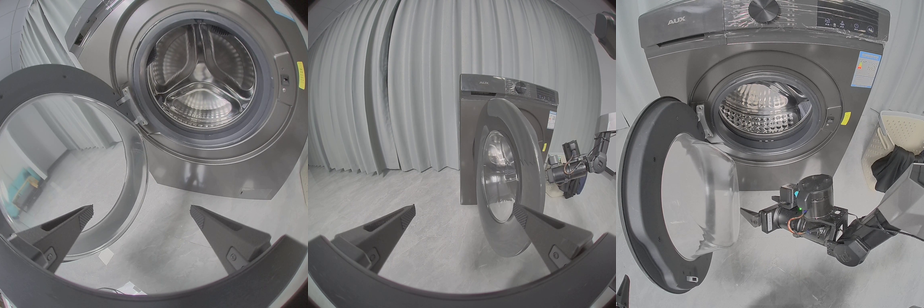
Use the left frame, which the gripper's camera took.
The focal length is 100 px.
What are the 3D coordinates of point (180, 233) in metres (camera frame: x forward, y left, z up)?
(0.377, -0.123, -0.337)

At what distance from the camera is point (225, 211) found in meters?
0.372

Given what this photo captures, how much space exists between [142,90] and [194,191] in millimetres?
453

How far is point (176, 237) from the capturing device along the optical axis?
37.3cm

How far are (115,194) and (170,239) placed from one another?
19.70 inches

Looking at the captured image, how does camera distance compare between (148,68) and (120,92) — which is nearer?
(148,68)

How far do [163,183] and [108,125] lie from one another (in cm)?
97.5

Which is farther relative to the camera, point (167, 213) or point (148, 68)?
point (167, 213)

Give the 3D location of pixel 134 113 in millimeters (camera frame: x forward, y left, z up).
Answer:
(278, 54, 115)

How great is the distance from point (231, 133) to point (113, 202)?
2.418ft

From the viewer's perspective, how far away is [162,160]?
0.403 m

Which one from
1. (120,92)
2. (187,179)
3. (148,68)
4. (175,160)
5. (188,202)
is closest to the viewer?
(148,68)

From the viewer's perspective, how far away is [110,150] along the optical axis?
4.474 ft

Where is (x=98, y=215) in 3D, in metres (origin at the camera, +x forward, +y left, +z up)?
(0.599, 0.375, -0.430)

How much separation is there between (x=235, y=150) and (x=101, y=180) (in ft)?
3.304

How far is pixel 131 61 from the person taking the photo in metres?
0.176

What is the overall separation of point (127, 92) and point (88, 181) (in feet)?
3.597

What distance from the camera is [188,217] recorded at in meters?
0.422

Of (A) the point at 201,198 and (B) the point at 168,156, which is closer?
(B) the point at 168,156

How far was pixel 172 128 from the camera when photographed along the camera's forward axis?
1.041 ft

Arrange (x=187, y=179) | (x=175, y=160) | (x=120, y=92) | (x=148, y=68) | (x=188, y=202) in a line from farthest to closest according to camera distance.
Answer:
(x=188, y=202)
(x=187, y=179)
(x=175, y=160)
(x=120, y=92)
(x=148, y=68)

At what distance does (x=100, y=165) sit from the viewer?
3.797ft

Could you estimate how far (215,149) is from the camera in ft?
0.814
